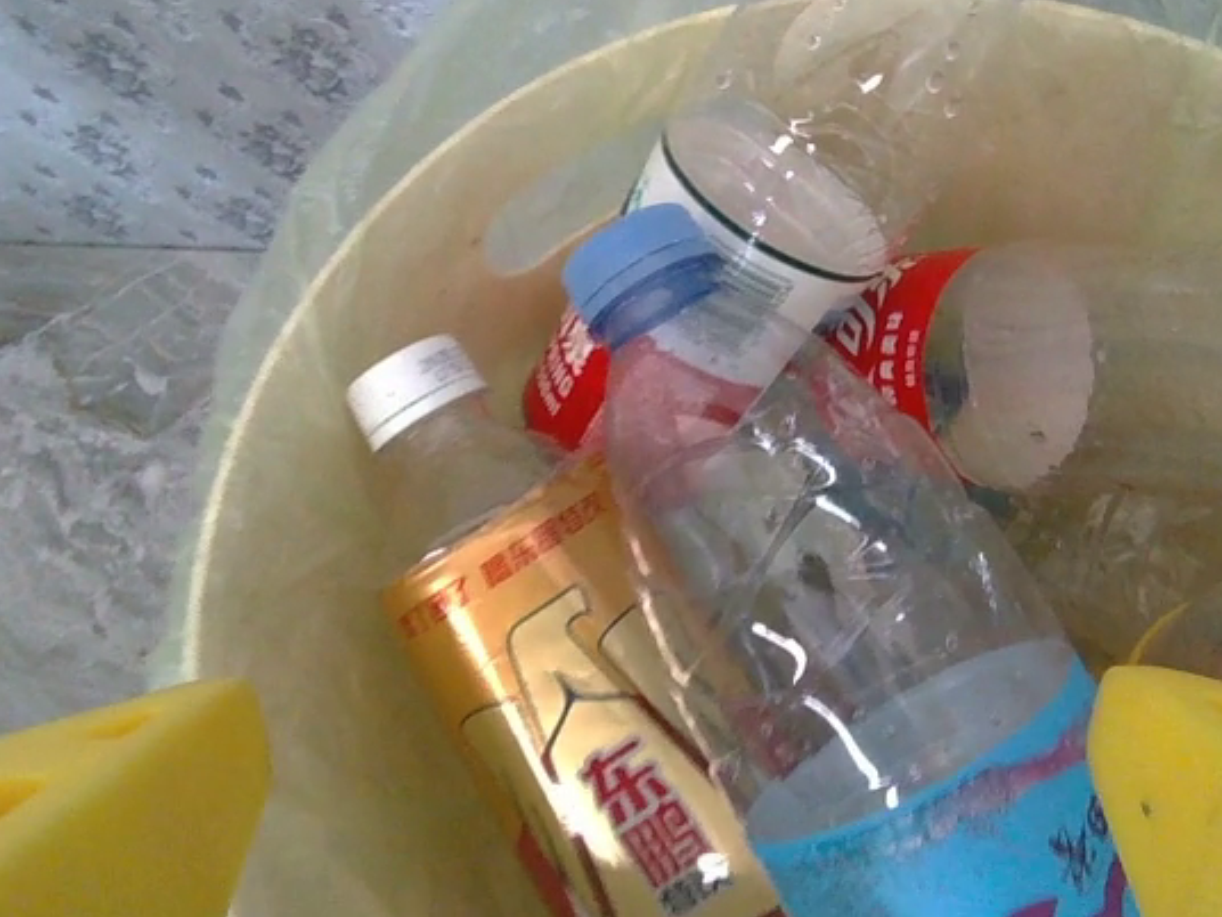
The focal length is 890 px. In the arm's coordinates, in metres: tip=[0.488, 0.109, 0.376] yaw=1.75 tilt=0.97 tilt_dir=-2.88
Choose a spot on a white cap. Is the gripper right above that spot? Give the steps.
White cap: pixel (425, 377)
Spot straight below the gripper: (726, 776)
Error right in the image ≈ -0.066 m
Error up in the image ≈ 0.088 m
Image right, in the arm's axes = (cos(yaw), sin(yaw)) = (cos(1.75), sin(1.75)) = (-0.178, 0.984)
Image up, in the arm's axes = (-sin(yaw), cos(yaw)) = (-0.984, -0.178)
Move = error right * image right + error up * image up = -0.066 * (-0.178, 0.984) + 0.088 * (-0.984, -0.178) = (-0.075, -0.081) m
Goal = tip + move = (0.488, 0.109) + (-0.075, -0.081) = (0.413, 0.028) m
Distance to move = sqrt((-0.075)^2 + (-0.081)^2) = 0.110 m
Lined up (within 0.02 m)? 0.110 >= 0.02, so no
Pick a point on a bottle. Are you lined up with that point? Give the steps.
Bottle: pixel (885, 692)
Spot straight below the gripper: (726, 776)
Error right in the image ≈ 0.027 m
Error up in the image ≈ 0.012 m
Image right, in the arm's axes = (cos(yaw), sin(yaw)) = (cos(1.75), sin(1.75)) = (-0.178, 0.984)
Image up, in the arm's axes = (-sin(yaw), cos(yaw)) = (-0.984, -0.178)
Move = error right * image right + error up * image up = 0.027 * (-0.178, 0.984) + 0.012 * (-0.984, -0.178) = (-0.017, 0.024) m
Goal = tip + move = (0.488, 0.109) + (-0.017, 0.024) = (0.471, 0.133) m
Distance to move = sqrt((-0.017)^2 + 0.024^2) = 0.029 m
Lined up (within 0.02 m)? 0.029 >= 0.02, so no
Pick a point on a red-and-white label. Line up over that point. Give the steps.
Red-and-white label: pixel (881, 334)
Spot straight below the gripper: (726, 776)
Error right in the image ≈ 0.039 m
Error up in the image ≈ 0.100 m
Image right, in the arm's axes = (cos(yaw), sin(yaw)) = (cos(1.75), sin(1.75)) = (-0.178, 0.984)
Image up, in the arm's axes = (-sin(yaw), cos(yaw)) = (-0.984, -0.178)
Move = error right * image right + error up * image up = 0.039 * (-0.178, 0.984) + 0.100 * (-0.984, -0.178) = (-0.105, 0.021) m
Goal = tip + move = (0.488, 0.109) + (-0.105, 0.021) = (0.383, 0.130) m
Distance to move = sqrt((-0.105)^2 + 0.021^2) = 0.107 m
Lined up already (within 0.02 m)? 0.107 >= 0.02, so no
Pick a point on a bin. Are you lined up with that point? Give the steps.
Bin: pixel (1129, 133)
Spot straight below the gripper: (726, 776)
Error right in the image ≈ 0.107 m
Error up in the image ≈ 0.145 m
Image right, in the arm's axes = (cos(yaw), sin(yaw)) = (cos(1.75), sin(1.75)) = (-0.178, 0.984)
Image up, in the arm's axes = (-sin(yaw), cos(yaw)) = (-0.984, -0.178)
Move = error right * image right + error up * image up = 0.107 * (-0.178, 0.984) + 0.145 * (-0.984, -0.178) = (-0.162, 0.079) m
Goal = tip + move = (0.488, 0.109) + (-0.162, 0.079) = (0.326, 0.188) m
Distance to move = sqrt((-0.162)^2 + 0.079^2) = 0.180 m
Lined up (within 0.02 m)? 0.180 >= 0.02, so no
